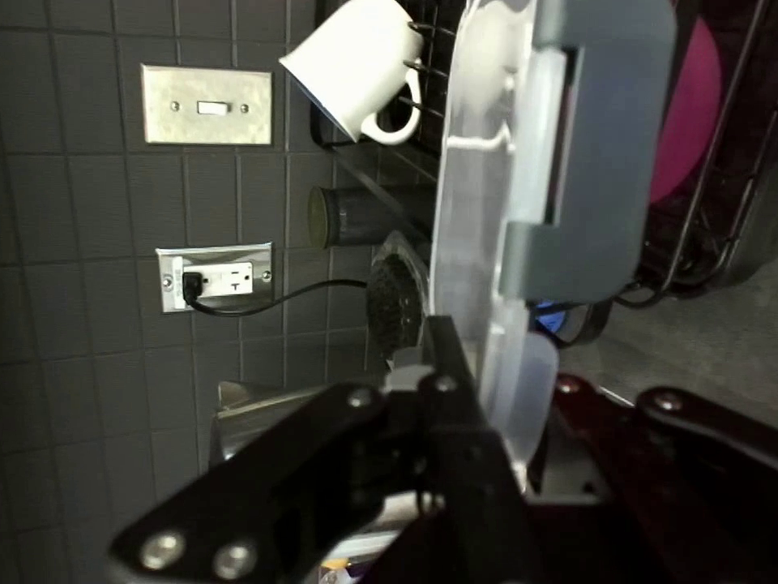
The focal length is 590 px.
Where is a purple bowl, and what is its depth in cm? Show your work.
Location: (689, 113)
Edge pixels: (670, 195), (714, 38)
Apparent size = sqrt((714 - 670)^2 + (195 - 38)^2) = 163 px
Real size ≈ 6.2 cm
Distance from the camera = focal length * real size / apparent size = 590 * 6.2 / 163 = 22.4 cm
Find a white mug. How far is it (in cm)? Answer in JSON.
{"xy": [356, 65], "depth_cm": 46.9}
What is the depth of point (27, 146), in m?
0.507
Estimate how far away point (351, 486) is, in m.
0.117
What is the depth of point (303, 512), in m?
0.099
